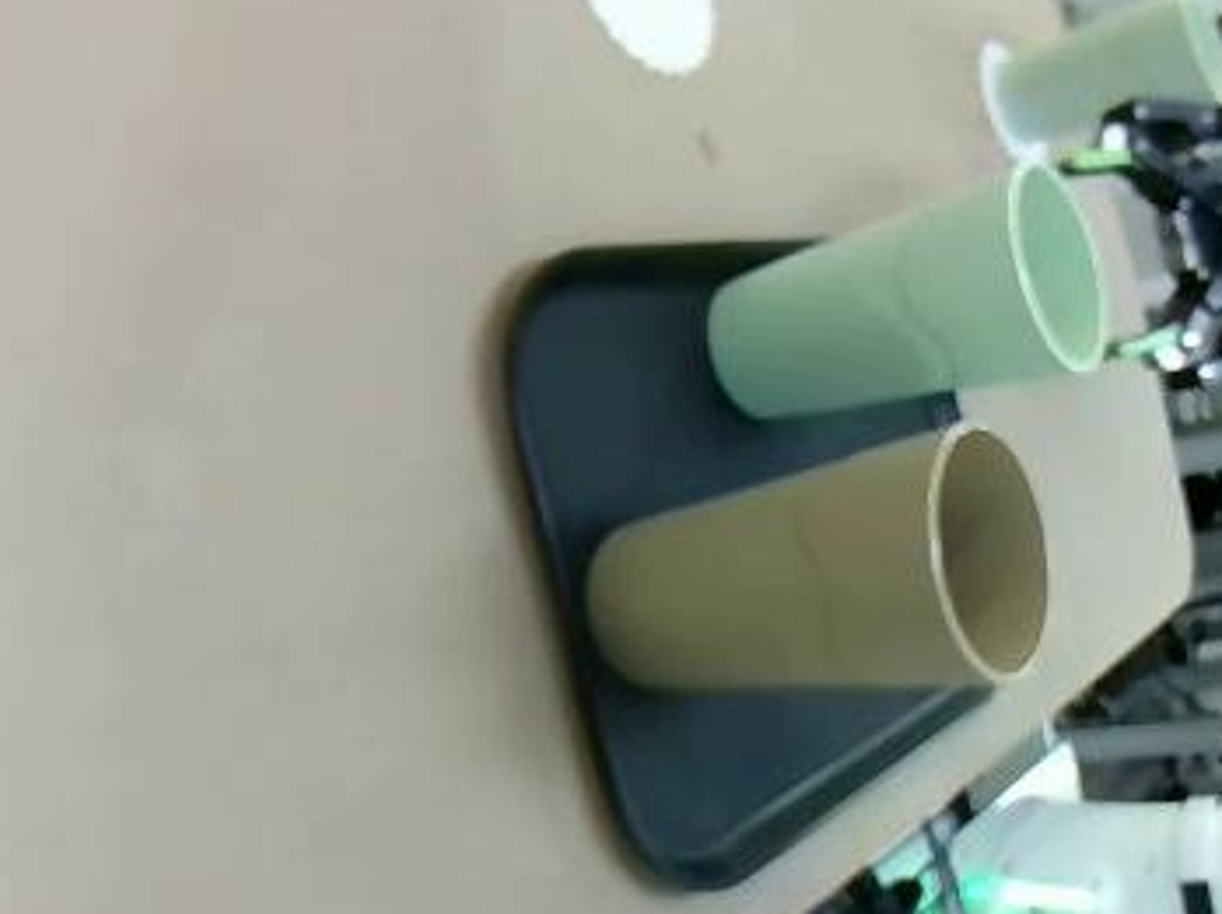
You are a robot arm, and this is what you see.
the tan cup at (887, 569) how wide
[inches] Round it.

Around 3 in, I'd say.

